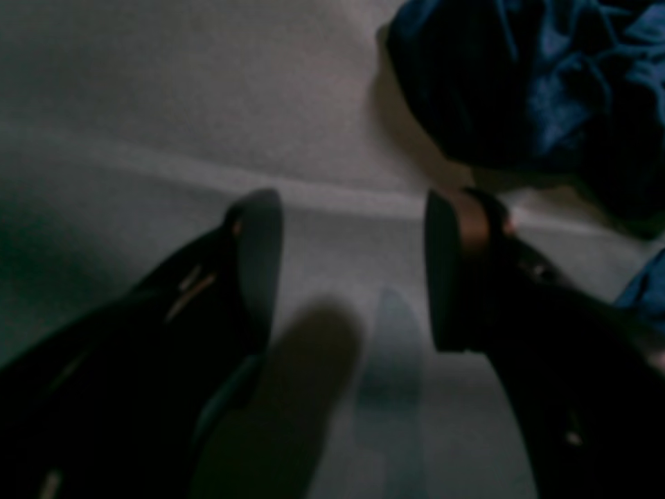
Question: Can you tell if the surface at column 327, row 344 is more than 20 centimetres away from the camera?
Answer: No

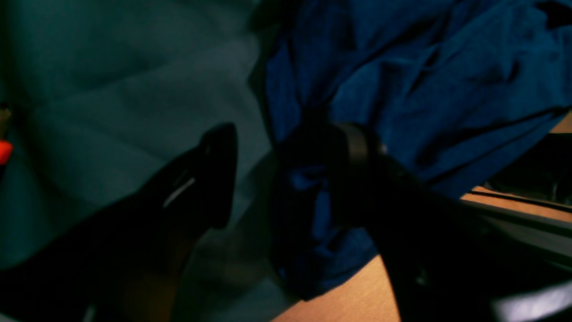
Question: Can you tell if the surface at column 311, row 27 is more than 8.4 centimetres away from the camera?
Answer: Yes

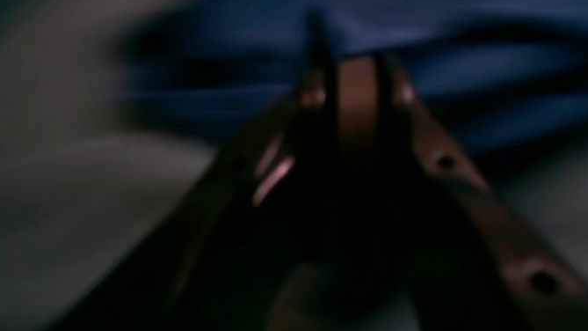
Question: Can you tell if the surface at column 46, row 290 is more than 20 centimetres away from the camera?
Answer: Yes

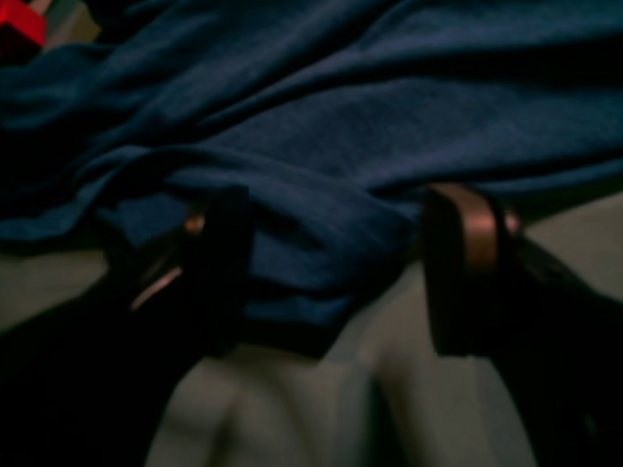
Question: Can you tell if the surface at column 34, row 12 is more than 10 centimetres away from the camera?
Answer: Yes

